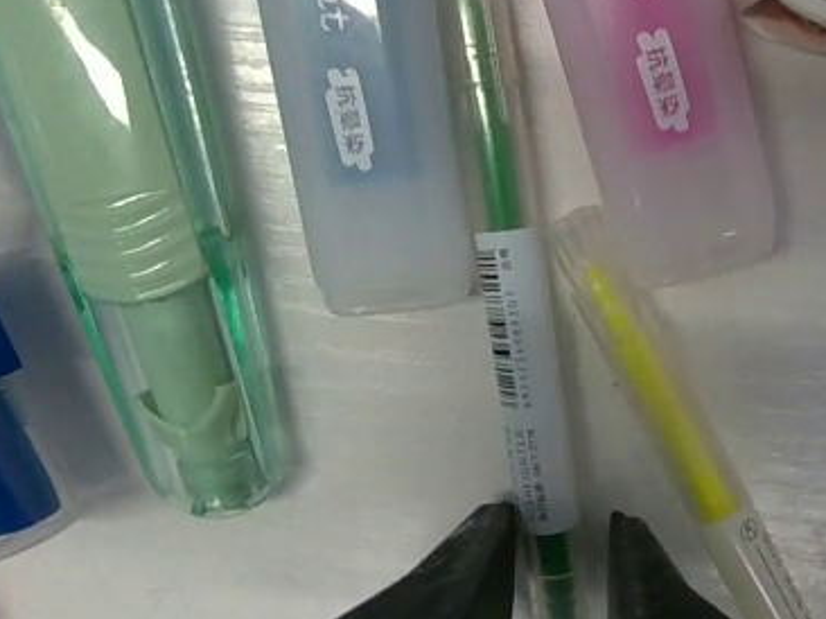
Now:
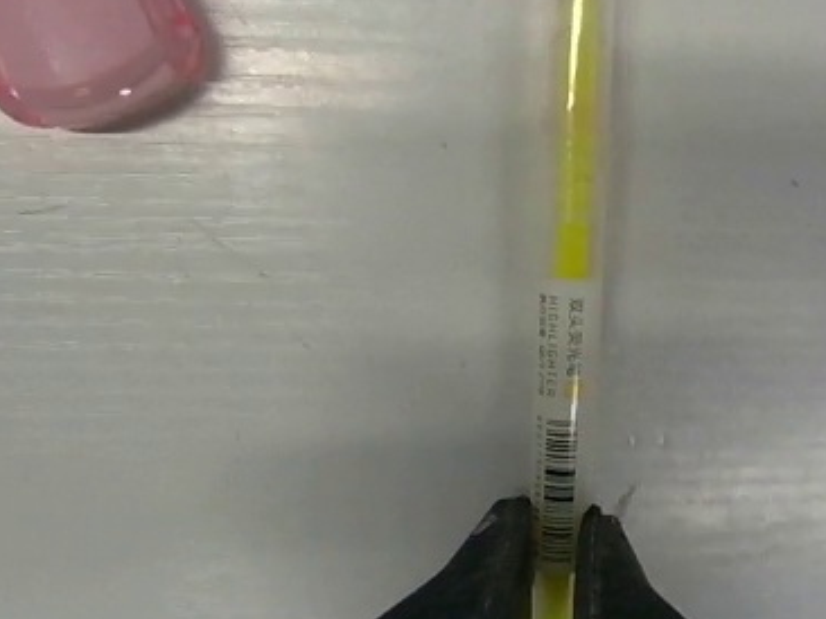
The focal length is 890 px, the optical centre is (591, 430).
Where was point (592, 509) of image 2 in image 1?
on the gripper
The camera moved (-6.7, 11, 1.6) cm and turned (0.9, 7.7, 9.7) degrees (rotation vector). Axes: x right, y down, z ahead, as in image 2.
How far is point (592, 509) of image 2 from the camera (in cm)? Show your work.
In image 1: it moves with the camera, so can't triangulate
Estimated depth ≈ 14.9 cm
